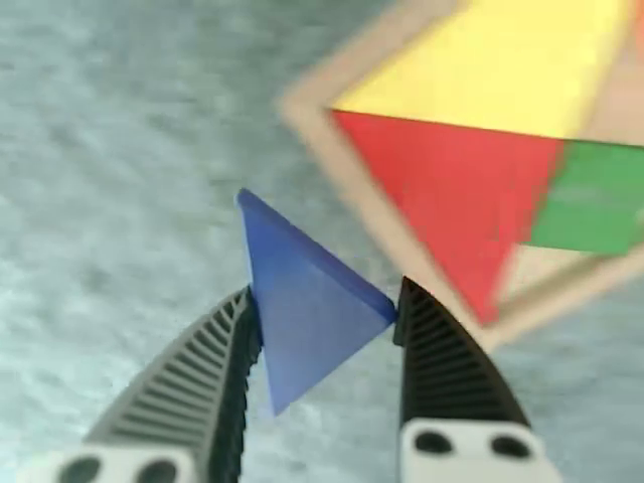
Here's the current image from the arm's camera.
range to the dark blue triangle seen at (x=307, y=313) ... 4.5 inches
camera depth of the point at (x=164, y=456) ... 2.8 inches
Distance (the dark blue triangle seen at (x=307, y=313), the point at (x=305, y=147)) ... 2.2 inches
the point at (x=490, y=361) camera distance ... 3.7 inches
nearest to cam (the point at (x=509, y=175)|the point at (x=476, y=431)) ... the point at (x=476, y=431)
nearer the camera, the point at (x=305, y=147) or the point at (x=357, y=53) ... the point at (x=357, y=53)
